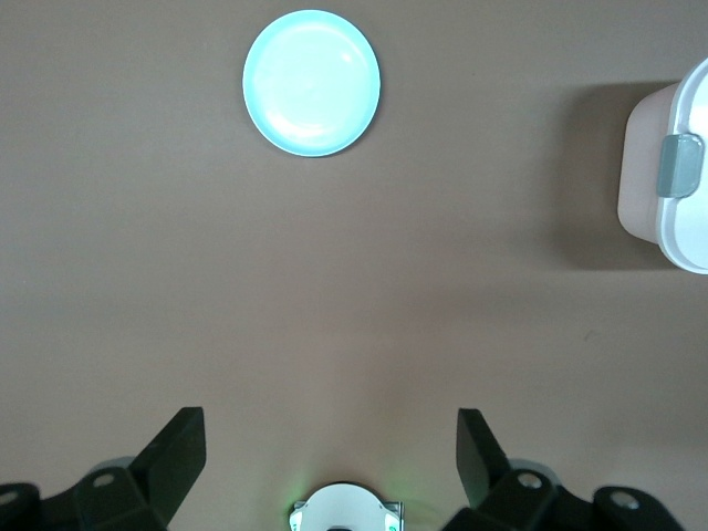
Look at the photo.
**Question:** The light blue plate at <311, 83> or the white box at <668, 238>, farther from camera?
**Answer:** the light blue plate

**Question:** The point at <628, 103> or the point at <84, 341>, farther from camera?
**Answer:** the point at <84, 341>

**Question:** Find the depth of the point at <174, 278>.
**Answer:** 0.657 m

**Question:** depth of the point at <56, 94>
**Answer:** 0.604 m

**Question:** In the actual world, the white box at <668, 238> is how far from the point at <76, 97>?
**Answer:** 0.783 m

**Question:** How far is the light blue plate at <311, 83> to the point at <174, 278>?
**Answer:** 0.353 m

